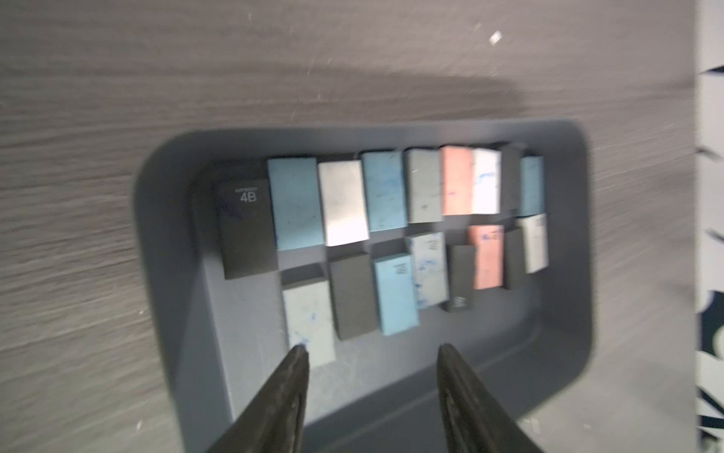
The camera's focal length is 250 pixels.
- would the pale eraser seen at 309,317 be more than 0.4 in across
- Yes
